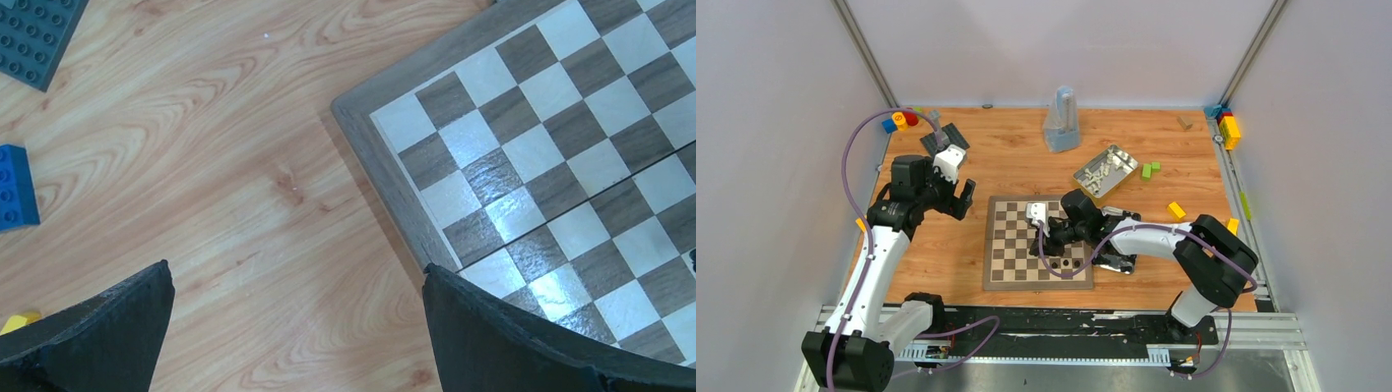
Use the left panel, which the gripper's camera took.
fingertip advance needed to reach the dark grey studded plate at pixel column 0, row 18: 26.1 cm
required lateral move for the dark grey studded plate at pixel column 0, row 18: Left
